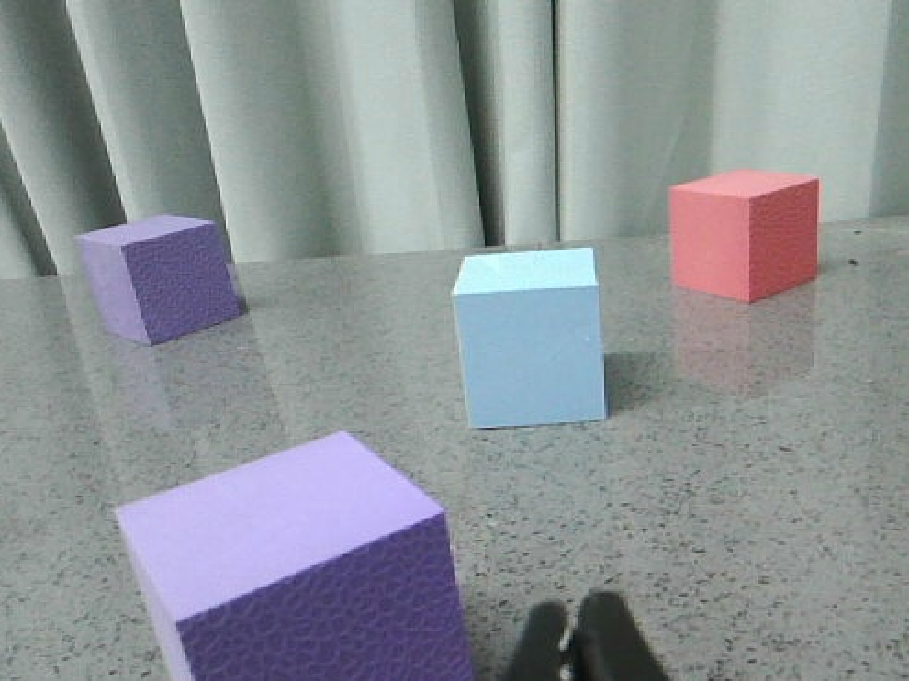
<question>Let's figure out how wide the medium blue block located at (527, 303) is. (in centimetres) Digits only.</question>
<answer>5.9</answer>
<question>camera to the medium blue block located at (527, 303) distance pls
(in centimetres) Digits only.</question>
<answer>36.9</answer>
